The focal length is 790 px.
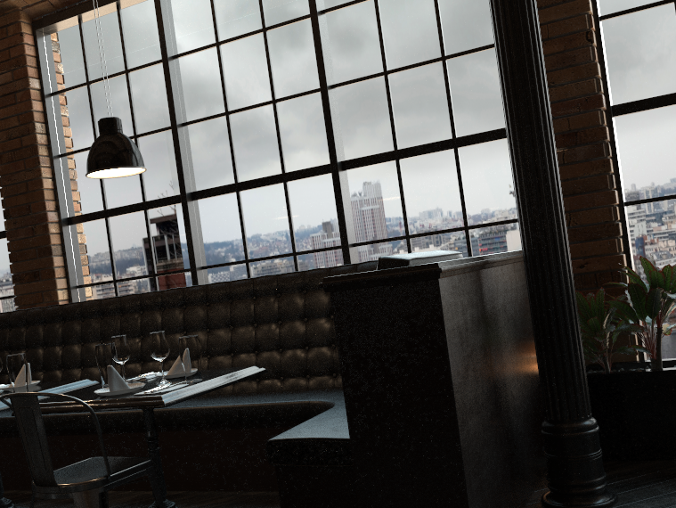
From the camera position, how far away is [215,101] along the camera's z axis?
5.73m

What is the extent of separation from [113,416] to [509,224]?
8.88 feet

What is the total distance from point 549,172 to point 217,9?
3.13 m

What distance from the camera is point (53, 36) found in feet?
20.8

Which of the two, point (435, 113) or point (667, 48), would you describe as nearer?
point (667, 48)

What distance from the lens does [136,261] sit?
607 centimetres

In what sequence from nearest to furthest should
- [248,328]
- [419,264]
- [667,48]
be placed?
[419,264]
[667,48]
[248,328]

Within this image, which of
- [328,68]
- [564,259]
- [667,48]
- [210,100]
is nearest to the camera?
[564,259]

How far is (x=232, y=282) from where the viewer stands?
5106mm

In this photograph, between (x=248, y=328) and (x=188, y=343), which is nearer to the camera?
(x=188, y=343)

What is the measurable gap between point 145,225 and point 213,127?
3.11 ft

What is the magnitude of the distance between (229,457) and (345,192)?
75.4 inches

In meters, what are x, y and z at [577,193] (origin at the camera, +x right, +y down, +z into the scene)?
(1.35, -0.34, 4.56)

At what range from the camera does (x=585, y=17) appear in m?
4.51

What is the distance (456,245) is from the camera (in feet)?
16.6

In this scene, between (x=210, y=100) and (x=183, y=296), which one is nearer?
(x=183, y=296)

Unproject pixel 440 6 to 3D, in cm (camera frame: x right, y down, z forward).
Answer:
(64, -155, 505)

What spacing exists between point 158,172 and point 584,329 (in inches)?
132

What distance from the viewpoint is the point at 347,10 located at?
5.30 meters

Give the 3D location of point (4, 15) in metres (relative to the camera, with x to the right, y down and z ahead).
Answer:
(-2.67, -1.91, 6.26)

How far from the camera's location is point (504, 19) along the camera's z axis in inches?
140

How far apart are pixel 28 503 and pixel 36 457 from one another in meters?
1.92

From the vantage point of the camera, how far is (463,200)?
5014 millimetres
